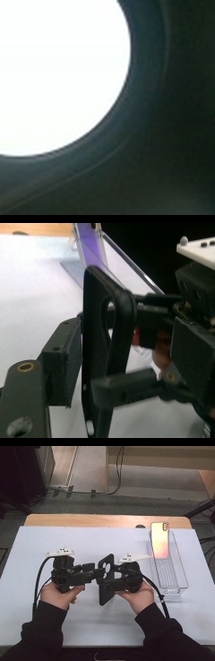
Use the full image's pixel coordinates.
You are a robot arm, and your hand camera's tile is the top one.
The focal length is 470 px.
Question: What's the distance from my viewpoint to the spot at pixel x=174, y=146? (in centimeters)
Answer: 8.4 cm

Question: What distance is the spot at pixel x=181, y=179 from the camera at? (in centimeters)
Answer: 8.7 cm

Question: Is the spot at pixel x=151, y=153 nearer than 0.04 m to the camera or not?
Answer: No

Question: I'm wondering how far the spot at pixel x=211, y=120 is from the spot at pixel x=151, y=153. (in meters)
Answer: 0.011 m

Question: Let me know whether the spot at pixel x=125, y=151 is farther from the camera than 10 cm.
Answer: No

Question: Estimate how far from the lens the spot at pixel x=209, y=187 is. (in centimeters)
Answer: 9.1 cm

